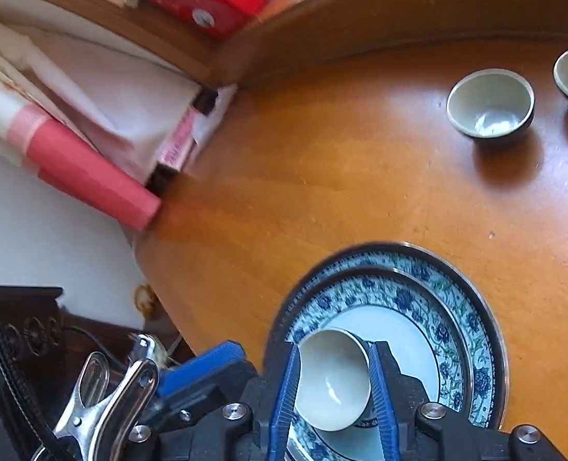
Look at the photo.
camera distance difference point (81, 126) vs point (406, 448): 0.530 m
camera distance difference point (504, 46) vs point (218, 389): 0.058 m
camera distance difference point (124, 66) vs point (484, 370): 0.499 m
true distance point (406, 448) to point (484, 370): 0.096 m
